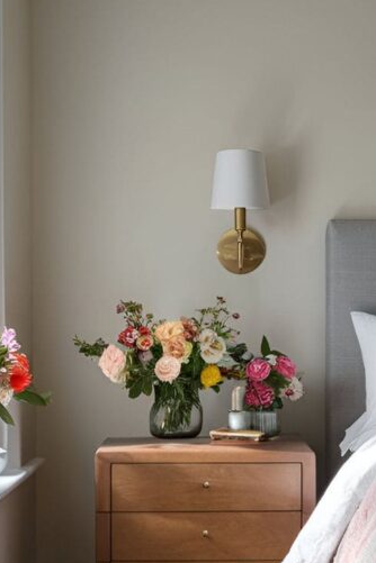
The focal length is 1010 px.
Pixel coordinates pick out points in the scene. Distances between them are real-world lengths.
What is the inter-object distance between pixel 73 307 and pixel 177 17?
1.09 meters

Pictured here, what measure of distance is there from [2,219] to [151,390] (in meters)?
0.70

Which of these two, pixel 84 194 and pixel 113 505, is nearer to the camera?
pixel 113 505

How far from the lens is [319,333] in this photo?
3.57 meters

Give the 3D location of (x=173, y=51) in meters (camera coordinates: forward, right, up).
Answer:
(3.62, -0.05, 0.81)

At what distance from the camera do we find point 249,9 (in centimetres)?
362

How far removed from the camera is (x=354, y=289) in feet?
11.3

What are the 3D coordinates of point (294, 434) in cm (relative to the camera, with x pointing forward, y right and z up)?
(351, 37, -54)

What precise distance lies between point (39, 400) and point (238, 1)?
1748 millimetres

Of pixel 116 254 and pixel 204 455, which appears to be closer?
pixel 204 455

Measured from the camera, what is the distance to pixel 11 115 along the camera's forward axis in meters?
3.33

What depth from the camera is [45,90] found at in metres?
3.64

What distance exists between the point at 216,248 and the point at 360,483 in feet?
4.11

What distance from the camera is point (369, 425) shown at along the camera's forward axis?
318 cm

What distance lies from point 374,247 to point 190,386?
2.63ft

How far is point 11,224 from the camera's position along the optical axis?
3286 millimetres

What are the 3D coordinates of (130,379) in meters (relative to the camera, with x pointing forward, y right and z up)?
(3.23, -0.19, -0.31)

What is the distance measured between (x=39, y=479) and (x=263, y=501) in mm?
949

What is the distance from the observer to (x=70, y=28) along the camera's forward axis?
11.9ft

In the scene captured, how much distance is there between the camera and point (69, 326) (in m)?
3.60

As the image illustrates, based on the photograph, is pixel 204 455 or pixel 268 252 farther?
pixel 268 252
